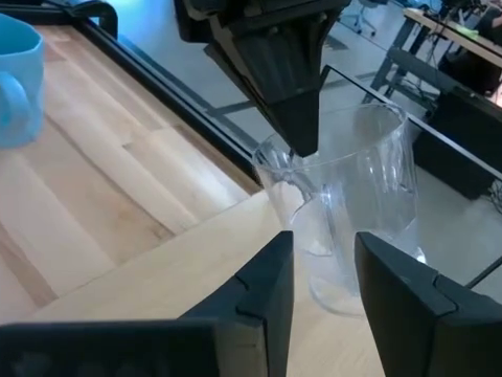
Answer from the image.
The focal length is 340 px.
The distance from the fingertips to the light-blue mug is 0.350 meters.
